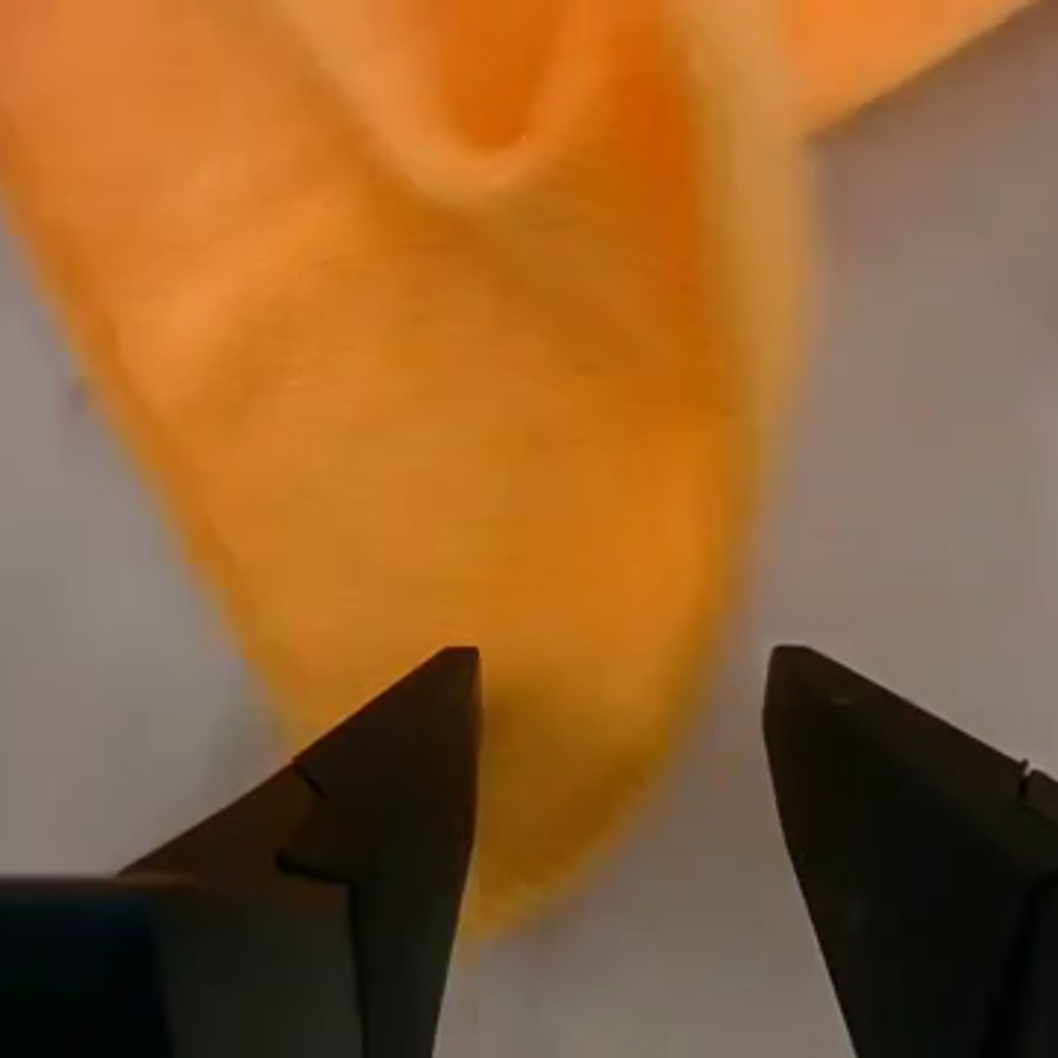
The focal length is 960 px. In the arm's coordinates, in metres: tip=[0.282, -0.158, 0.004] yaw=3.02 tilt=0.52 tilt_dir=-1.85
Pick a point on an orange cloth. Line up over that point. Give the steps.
Orange cloth: pixel (412, 218)
Going straight down, the gripper lands at: (609, 704)
Gap right in the image ≈ -0.026 m
Gap up in the image ≈ 0.061 m
Image right, in the arm's axes = (cos(yaw), sin(yaw)) = (cos(3.02), sin(3.02)) = (-0.993, 0.121)
Image up, in the arm's axes = (-sin(yaw), cos(yaw)) = (-0.121, -0.993)
Move = gap right × image right + gap up × image up = -0.026 × (-0.993, 0.121) + 0.061 × (-0.121, -0.993) = (0.018, -0.064) m
Target = tip + move = (0.282, -0.158) + (0.018, -0.064) = (0.300, -0.222) m
Distance to move = √(0.018² + (-0.064)²) = 0.066 m
Lined up before moving (within 0.02 m)? 0.066 ≥ 0.02, so no
